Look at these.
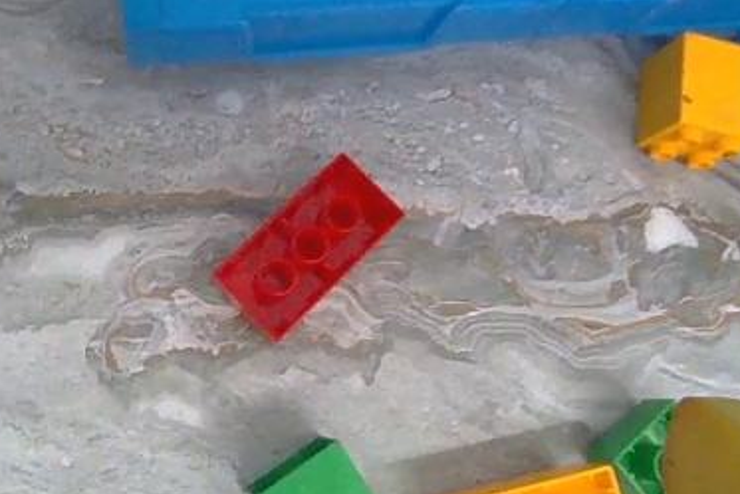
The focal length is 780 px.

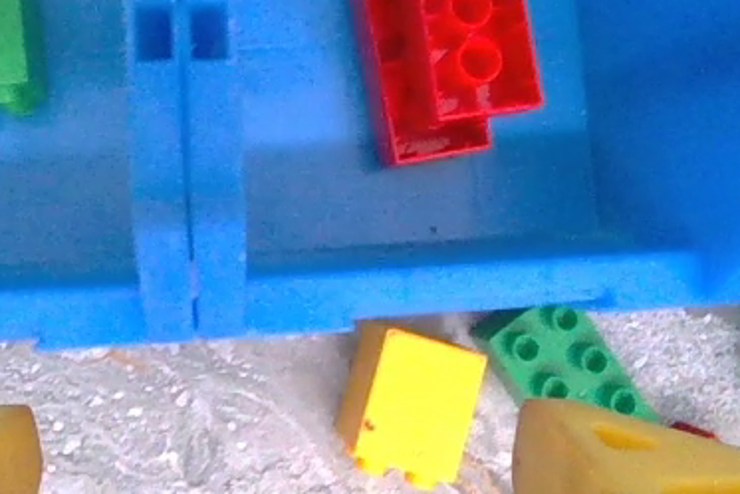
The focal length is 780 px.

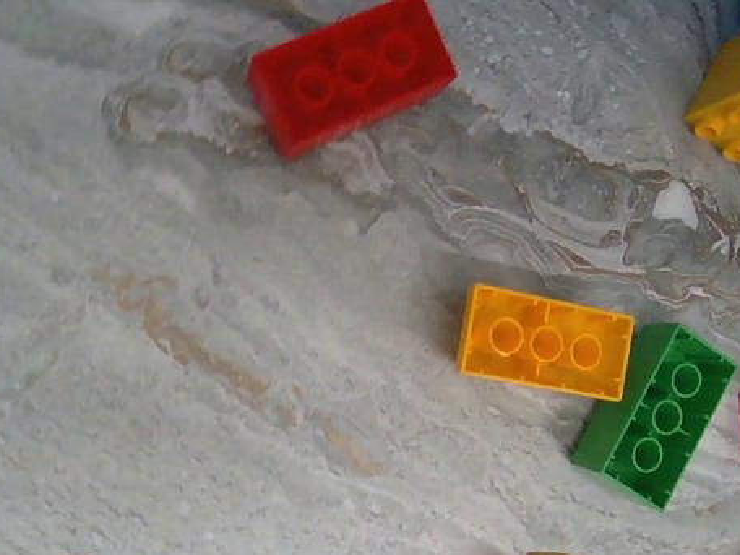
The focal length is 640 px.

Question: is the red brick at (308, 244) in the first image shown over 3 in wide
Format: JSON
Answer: {"value": false}

